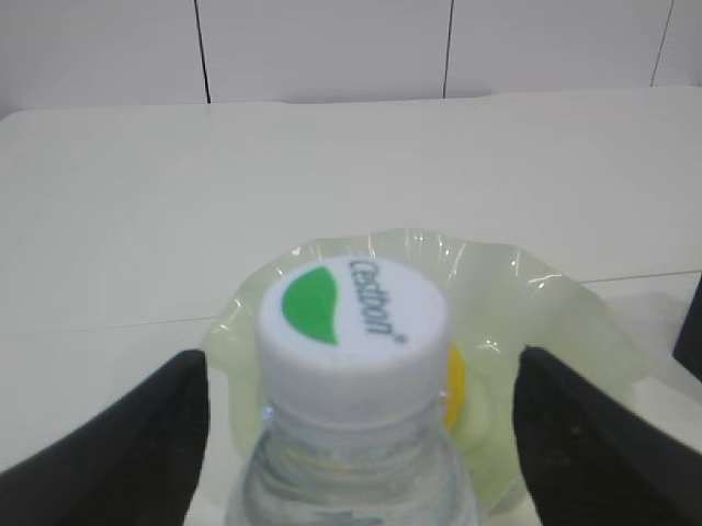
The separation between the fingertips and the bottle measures 3.9 centimetres.
